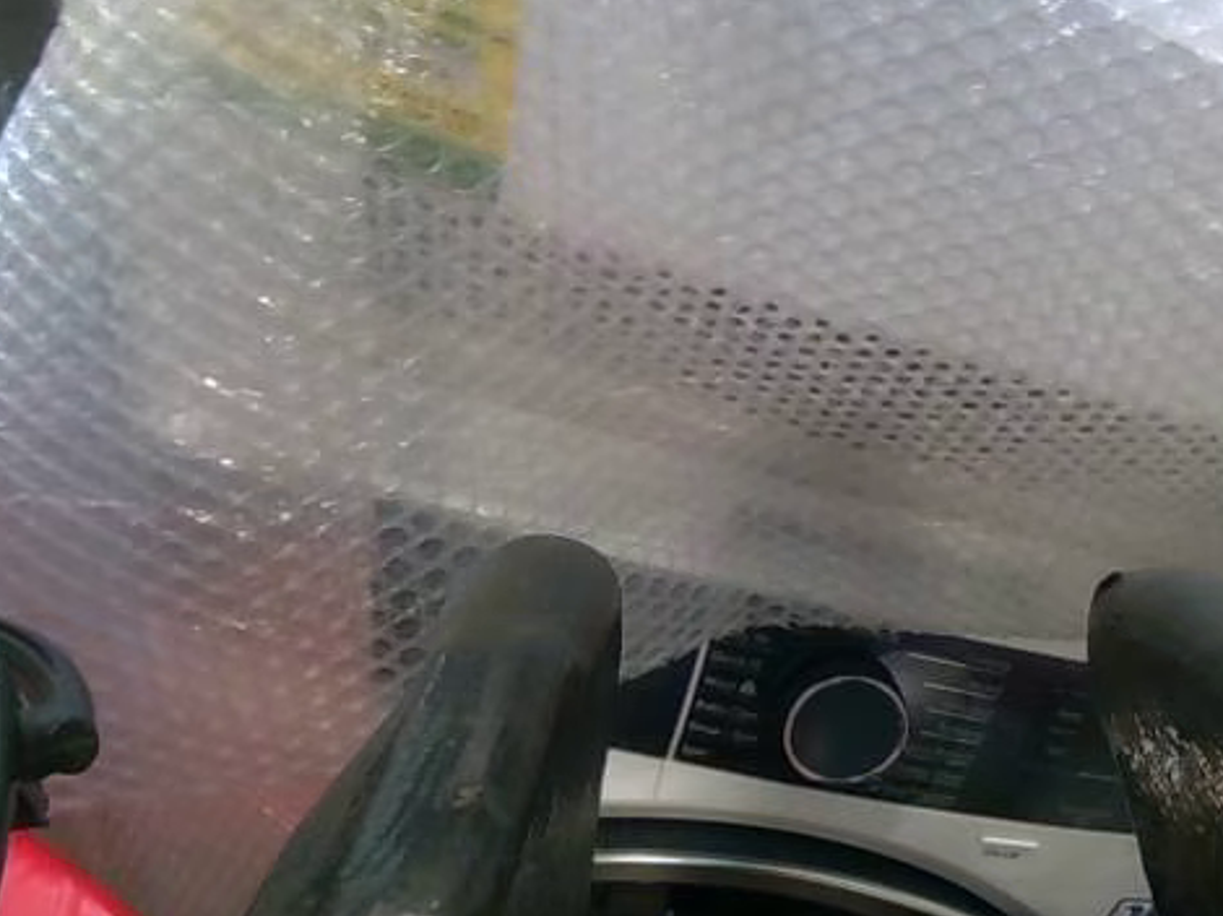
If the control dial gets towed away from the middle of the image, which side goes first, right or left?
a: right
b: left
a
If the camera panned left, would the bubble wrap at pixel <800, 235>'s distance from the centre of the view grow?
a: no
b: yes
b
